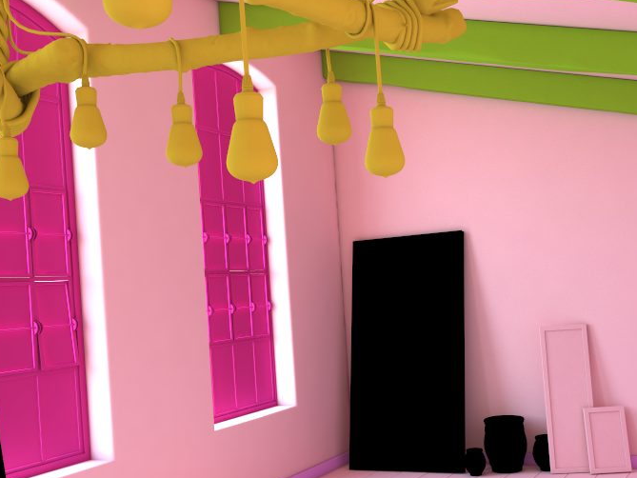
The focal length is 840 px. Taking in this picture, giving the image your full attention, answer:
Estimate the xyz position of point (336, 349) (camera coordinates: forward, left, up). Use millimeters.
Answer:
(8293, -179, -1094)

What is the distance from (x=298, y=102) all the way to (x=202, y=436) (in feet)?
10.9

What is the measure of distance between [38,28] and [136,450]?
283 cm

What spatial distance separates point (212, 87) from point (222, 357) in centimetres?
227

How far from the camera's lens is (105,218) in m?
5.67

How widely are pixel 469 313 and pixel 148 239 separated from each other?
129 inches

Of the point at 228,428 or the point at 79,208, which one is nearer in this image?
the point at 79,208

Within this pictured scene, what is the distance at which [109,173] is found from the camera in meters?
5.74

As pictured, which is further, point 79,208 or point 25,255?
point 79,208

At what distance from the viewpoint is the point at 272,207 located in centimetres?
772

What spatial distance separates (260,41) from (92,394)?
379 cm

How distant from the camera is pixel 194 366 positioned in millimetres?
6332

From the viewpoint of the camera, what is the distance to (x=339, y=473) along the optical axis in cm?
781

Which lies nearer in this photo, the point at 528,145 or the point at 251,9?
the point at 251,9

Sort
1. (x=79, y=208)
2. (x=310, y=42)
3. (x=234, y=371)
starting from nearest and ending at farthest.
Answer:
(x=310, y=42)
(x=79, y=208)
(x=234, y=371)

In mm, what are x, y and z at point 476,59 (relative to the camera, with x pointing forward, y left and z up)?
(5992, -1122, 1271)

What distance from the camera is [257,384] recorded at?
7431 mm

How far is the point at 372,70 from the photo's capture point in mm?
8277

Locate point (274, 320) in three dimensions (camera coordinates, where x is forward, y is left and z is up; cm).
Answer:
(768, 40, -74)

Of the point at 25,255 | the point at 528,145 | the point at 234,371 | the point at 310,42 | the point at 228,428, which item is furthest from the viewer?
the point at 528,145

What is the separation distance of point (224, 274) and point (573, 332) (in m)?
3.09

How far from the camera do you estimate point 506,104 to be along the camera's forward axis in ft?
25.4

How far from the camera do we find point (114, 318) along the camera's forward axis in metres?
5.65
